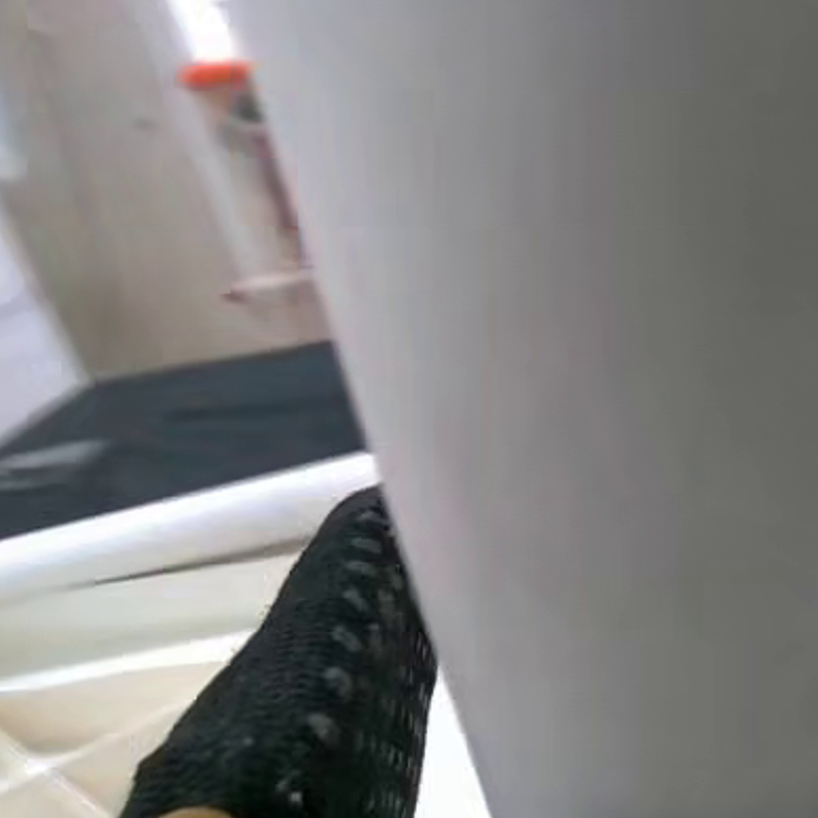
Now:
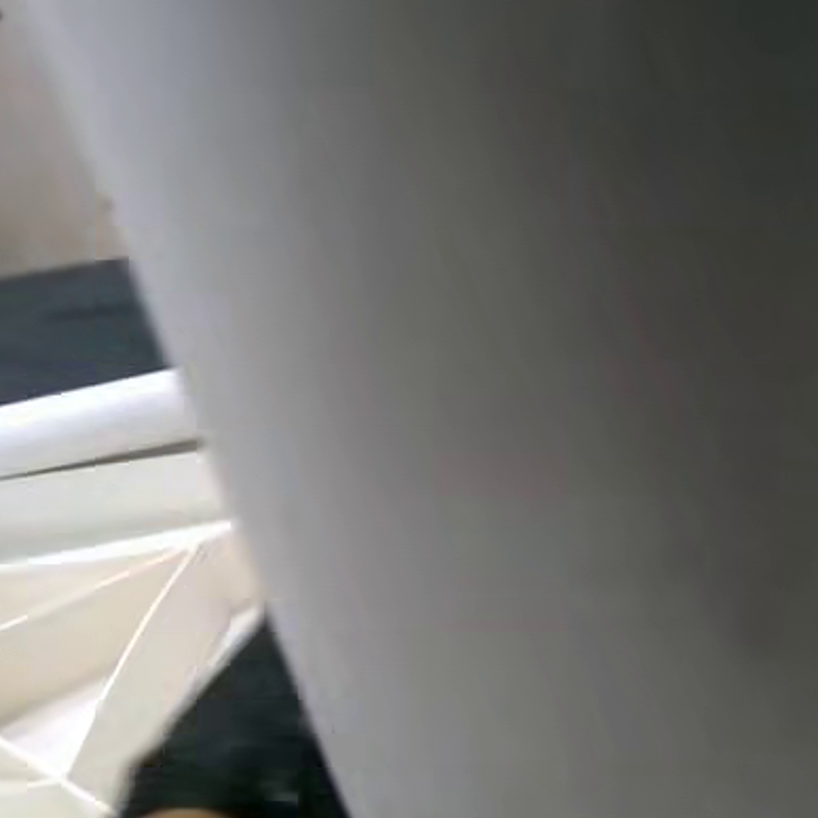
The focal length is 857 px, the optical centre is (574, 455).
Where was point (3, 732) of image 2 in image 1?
out of view
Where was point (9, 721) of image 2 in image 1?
hidden
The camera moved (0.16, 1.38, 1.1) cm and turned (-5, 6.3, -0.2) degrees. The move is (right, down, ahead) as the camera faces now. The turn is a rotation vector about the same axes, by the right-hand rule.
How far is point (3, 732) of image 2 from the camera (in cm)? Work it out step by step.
In image 1: out of view, so can't triangulate
Estimated depth ≈ 29.8 cm
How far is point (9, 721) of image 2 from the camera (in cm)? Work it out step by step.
In image 1: hidden, so can't triangulate
Estimated depth ≈ 30.4 cm
